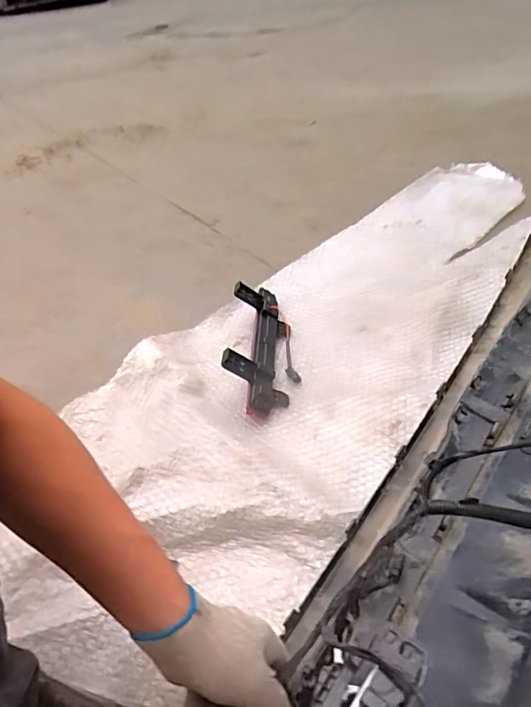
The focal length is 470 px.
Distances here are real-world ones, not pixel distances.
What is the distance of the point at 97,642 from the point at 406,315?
2.160 ft

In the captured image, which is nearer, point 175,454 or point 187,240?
point 175,454

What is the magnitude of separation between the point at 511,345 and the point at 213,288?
54.1cm

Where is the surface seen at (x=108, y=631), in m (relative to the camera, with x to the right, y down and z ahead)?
(-0.163, 0.289, 0.484)

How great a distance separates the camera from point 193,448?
0.608 metres

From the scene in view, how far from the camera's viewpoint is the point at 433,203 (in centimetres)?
110.4

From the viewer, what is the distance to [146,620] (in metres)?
0.346

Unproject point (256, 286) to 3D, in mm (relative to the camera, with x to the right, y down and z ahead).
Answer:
(-17, -129, 896)

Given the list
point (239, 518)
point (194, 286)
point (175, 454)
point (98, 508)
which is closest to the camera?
point (98, 508)

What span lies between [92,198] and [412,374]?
3.641 feet

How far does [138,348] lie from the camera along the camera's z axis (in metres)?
0.745

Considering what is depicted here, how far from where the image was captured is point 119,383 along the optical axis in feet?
2.407

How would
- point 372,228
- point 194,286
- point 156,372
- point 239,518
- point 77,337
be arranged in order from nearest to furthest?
point 239,518 → point 156,372 → point 77,337 → point 194,286 → point 372,228

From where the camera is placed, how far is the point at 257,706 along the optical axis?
353 millimetres

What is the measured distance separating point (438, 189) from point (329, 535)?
951 mm

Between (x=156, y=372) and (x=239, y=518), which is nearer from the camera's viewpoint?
(x=239, y=518)

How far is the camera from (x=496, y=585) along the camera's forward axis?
1.525 feet

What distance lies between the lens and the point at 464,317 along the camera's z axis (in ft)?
2.645

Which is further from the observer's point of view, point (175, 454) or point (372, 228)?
point (372, 228)

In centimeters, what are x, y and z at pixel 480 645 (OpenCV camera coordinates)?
(19.8, 26.9, 43.1)

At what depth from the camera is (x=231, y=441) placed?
611 mm

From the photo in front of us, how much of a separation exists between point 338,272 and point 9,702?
807 millimetres

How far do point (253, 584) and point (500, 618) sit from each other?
0.808 feet
